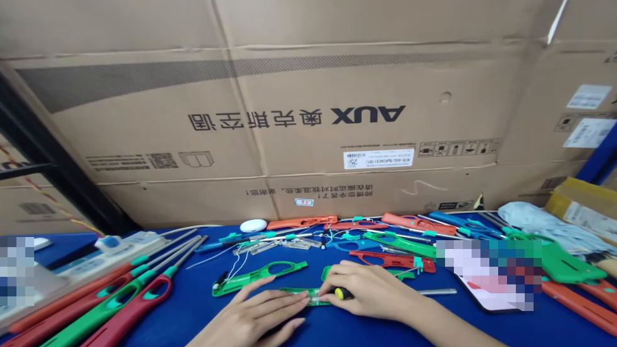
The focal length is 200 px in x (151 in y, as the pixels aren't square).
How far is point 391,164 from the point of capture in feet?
1.353

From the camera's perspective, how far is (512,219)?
0.382 m

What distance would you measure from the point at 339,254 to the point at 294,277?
99 millimetres

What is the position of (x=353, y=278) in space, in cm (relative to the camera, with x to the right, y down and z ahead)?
(5.6, 17.2, 22.6)

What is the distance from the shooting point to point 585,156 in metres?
0.387

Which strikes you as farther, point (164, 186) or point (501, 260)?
point (164, 186)

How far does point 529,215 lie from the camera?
1.199ft

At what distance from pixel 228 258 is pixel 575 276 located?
22.42 inches

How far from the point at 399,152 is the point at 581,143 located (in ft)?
1.347

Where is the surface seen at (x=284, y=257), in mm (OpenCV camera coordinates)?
(-44, 212, 375)

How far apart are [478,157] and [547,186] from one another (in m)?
0.268

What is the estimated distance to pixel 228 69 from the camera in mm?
378

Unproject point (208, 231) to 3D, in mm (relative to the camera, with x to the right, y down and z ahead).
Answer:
(-235, 188, 511)

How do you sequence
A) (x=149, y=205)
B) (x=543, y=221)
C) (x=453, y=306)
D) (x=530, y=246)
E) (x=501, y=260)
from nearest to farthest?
(x=453, y=306) → (x=530, y=246) → (x=501, y=260) → (x=543, y=221) → (x=149, y=205)

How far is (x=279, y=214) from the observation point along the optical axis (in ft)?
1.692

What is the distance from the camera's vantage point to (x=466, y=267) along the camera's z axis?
1.123 feet

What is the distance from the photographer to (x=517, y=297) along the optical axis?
0.215 m

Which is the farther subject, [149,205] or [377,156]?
[149,205]

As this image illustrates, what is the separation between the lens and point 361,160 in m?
0.415

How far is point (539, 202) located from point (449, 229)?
0.319 metres

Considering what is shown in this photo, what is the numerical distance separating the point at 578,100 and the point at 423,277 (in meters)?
0.529

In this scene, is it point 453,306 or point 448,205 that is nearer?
point 453,306

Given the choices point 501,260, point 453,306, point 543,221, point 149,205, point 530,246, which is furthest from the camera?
point 149,205
